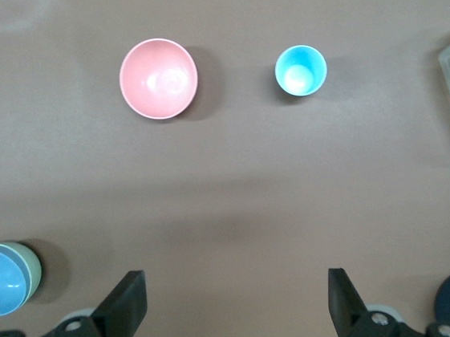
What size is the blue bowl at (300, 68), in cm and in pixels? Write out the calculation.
Physical size ≈ 8.4 cm
Edges: (275, 70), (326, 70)
Size in pixels = 326 - 275 = 51 px
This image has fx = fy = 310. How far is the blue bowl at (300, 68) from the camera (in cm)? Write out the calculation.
Depth = focal length * physical size / size in pixels = 310 * 8.4 / 51 = 51.1 cm
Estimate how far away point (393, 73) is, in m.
0.54
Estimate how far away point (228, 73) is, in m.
0.56
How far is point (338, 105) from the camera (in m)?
0.55
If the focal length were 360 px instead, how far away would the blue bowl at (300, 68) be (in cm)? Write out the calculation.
Depth = focal length * physical size / size in pixels = 360 * 8.4 / 51 = 59.3 cm
